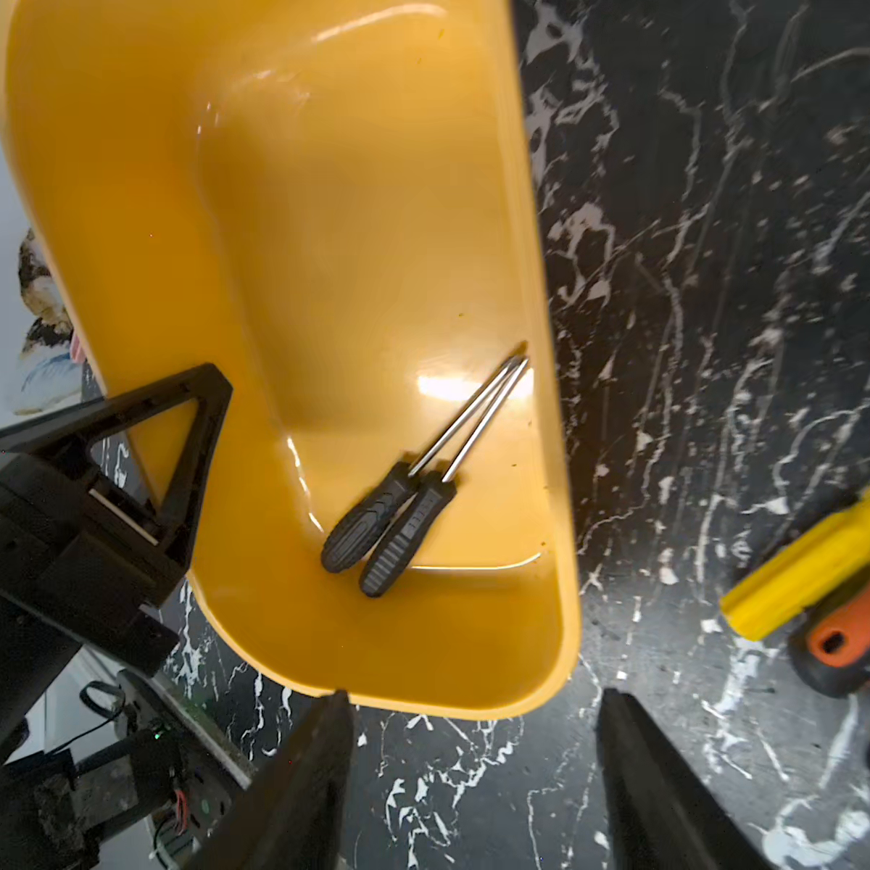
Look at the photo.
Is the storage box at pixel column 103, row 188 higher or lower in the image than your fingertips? higher
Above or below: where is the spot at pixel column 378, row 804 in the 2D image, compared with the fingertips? below
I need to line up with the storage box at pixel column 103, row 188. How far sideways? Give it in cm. 13.7 cm to the left
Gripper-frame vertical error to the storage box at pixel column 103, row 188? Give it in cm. 8.6 cm up
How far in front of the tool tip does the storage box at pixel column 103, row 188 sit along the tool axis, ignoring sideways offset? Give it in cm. 13.2 cm
